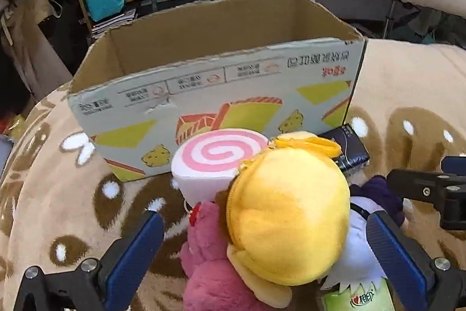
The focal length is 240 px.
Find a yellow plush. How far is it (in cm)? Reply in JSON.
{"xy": [289, 217], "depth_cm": 12.7}
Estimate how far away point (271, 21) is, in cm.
28.0
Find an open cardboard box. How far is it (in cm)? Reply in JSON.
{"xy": [214, 92], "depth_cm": 16.9}
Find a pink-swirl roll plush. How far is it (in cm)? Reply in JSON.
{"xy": [210, 162], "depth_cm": 16.9}
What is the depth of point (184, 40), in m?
0.263
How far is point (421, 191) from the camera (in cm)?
12.0
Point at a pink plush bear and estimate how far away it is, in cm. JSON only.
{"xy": [222, 287], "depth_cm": 12.7}
